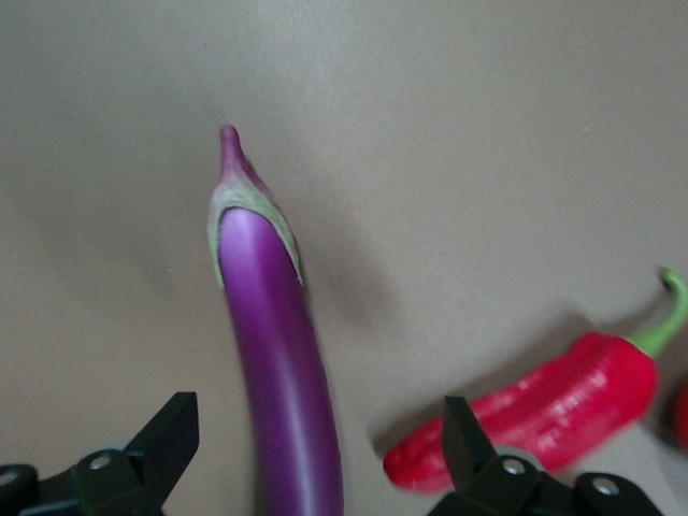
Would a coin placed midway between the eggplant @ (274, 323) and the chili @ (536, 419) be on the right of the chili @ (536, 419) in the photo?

no

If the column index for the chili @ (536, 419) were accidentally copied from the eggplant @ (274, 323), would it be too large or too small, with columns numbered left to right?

too small

